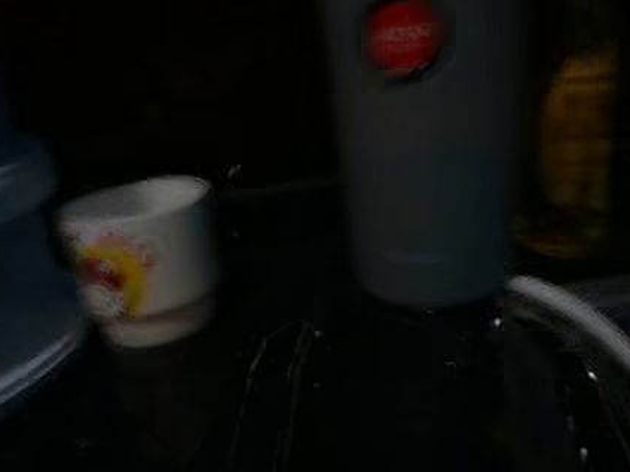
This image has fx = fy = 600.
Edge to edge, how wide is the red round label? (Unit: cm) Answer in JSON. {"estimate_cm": 4.0}
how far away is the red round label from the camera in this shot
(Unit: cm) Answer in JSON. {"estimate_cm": 33.0}
